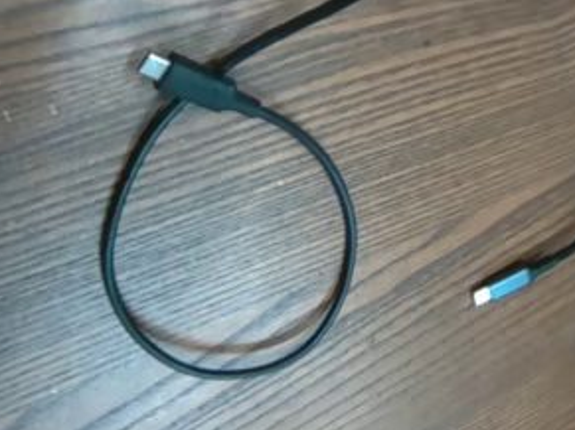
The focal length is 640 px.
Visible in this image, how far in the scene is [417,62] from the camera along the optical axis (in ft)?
0.787

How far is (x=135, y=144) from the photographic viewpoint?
216mm

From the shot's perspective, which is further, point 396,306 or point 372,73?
point 396,306

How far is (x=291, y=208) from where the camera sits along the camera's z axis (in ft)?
0.799

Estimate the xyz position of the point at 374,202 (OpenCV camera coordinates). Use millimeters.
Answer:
(35, -5, 255)

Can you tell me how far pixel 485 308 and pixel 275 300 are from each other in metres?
0.109

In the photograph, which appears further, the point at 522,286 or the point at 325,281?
the point at 522,286

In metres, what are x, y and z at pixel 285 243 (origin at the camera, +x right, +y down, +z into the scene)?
(0.000, 0.011, 0.248)

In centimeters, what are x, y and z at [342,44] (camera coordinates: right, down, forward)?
(2.0, -5.9, 22.8)

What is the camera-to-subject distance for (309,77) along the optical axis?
0.228 meters

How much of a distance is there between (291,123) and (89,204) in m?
0.073

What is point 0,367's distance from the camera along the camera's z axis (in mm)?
227

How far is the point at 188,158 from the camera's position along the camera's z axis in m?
0.223

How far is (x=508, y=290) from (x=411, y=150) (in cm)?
9.5

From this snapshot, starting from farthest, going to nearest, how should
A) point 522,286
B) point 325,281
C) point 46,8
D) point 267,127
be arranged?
1. point 522,286
2. point 325,281
3. point 267,127
4. point 46,8

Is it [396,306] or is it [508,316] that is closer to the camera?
[396,306]

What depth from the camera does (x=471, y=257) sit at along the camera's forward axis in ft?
0.932

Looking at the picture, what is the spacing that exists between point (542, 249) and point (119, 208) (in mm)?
196

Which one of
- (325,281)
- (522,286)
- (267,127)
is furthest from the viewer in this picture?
(522,286)

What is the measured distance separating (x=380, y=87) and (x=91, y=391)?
15.5cm

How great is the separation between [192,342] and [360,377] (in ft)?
0.272

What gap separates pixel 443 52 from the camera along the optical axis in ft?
0.796

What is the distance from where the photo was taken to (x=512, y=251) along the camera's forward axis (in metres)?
0.293
